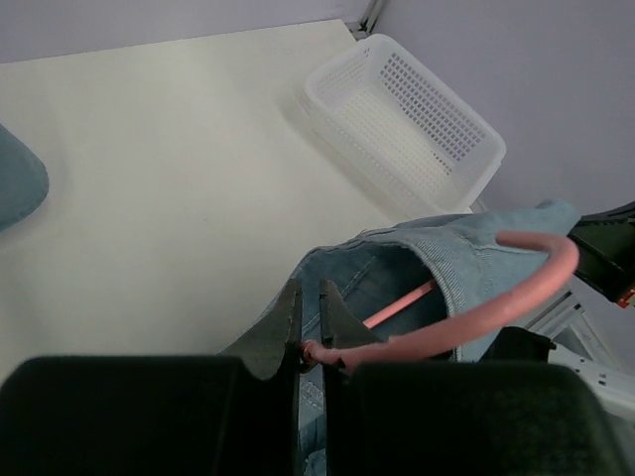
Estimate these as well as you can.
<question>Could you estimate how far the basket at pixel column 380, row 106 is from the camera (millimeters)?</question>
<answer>829</answer>
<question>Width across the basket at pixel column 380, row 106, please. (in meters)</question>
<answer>0.352</answer>
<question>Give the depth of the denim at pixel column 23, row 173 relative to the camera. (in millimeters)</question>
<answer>466</answer>
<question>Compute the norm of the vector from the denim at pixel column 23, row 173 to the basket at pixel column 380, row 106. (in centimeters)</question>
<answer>64.6</answer>
